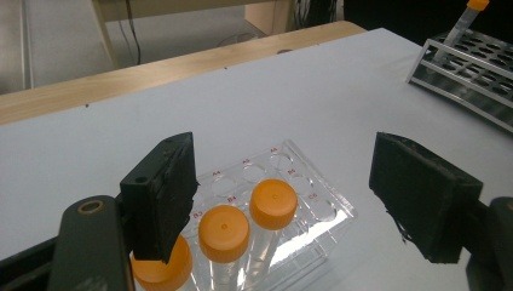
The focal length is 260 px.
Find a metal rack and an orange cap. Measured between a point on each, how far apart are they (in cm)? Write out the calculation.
Metal rack: pixel (467, 74), depth ≈ 37.0 cm
Orange cap: pixel (272, 203), depth ≈ 11.5 cm
Gap in the image plane ≈ 31.9 cm
Depth gap = 37.0 - 11.5 = 25.5 cm
Total distance = sqrt(gap in the image plane^2 + depth gap^2) = sqrt(31.9^2 + 25.5^2) = 40.8 cm
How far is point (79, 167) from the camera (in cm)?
26.4
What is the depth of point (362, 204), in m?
0.262
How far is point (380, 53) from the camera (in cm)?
49.3
